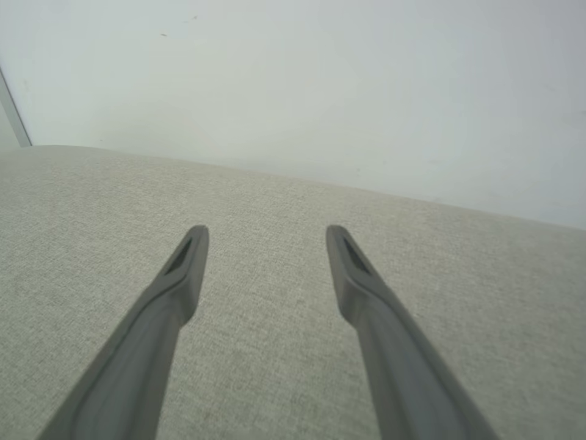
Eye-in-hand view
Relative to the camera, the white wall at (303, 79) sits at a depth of 0.48 m.
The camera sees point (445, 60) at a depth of 0.41 m.
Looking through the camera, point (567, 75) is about 0.38 m away.
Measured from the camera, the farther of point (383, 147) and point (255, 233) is point (383, 147).
